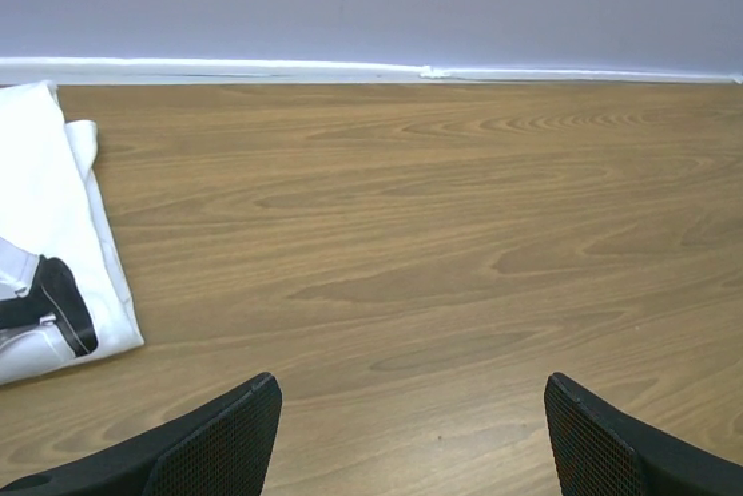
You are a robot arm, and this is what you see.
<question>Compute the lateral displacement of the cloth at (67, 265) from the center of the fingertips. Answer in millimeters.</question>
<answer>It's 234 mm to the left.</answer>
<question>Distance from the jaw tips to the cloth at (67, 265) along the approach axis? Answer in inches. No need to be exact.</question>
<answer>Estimated 7 in.</answer>
